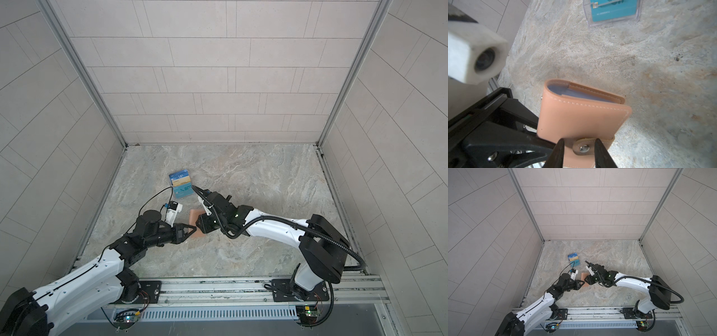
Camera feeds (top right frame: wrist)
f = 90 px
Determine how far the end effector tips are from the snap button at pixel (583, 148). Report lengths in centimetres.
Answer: 0.8 centimetres.
